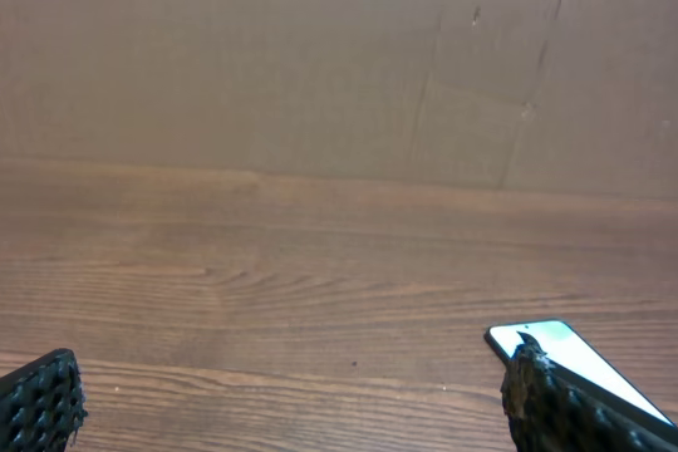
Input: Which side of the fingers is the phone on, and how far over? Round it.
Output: 9 inches to the right
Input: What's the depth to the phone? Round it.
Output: approximately 13 inches
